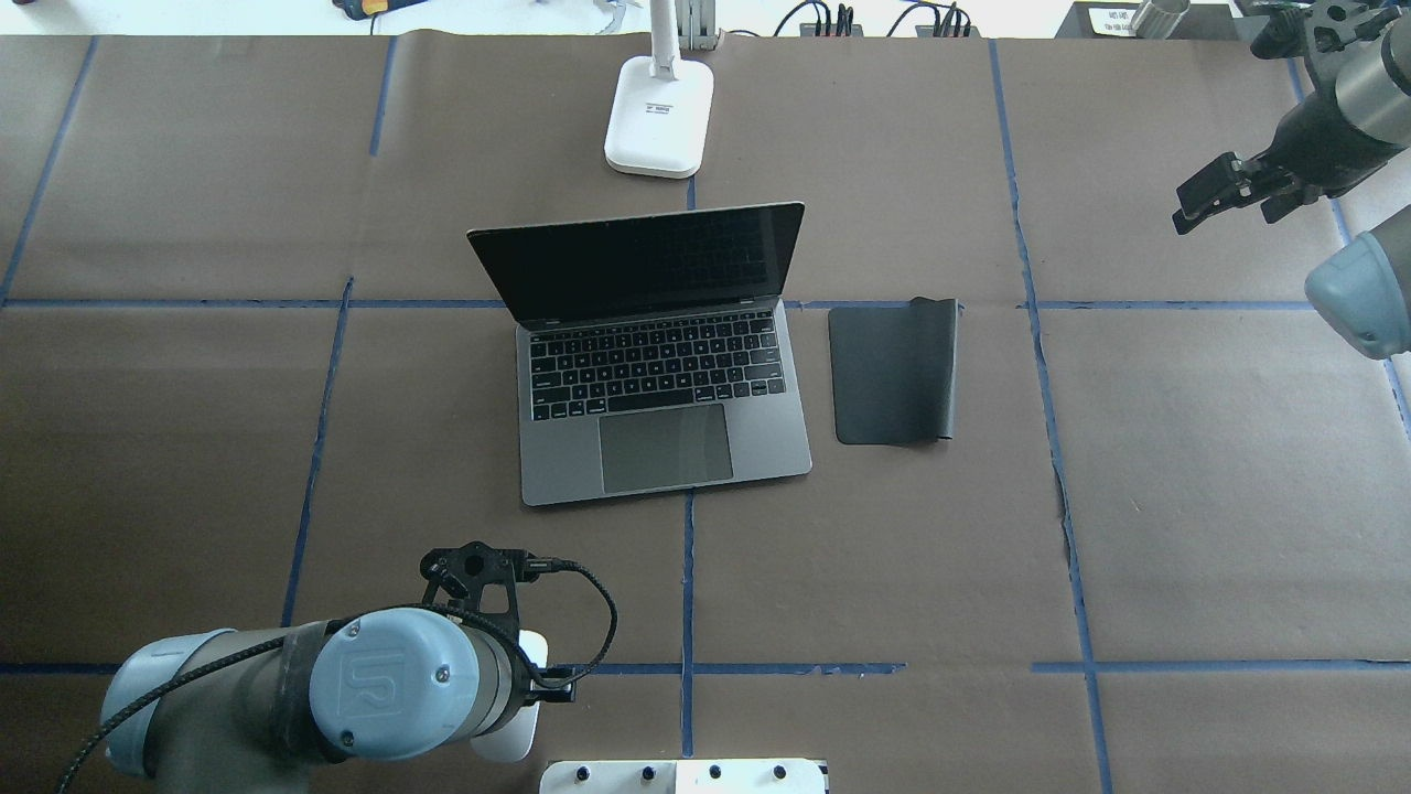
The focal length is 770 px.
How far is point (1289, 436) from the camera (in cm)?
85.2
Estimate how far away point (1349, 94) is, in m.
0.55
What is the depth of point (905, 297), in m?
0.90
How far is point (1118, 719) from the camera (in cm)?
74.2
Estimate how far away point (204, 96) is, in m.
0.99
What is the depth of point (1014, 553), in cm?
79.6
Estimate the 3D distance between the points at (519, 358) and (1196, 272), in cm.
80.5
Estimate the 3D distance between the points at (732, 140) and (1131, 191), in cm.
50.0
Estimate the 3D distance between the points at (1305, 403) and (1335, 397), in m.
0.03
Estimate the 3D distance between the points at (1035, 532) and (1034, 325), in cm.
24.3
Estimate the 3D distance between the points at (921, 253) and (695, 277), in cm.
27.6
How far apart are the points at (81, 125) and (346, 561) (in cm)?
69.4
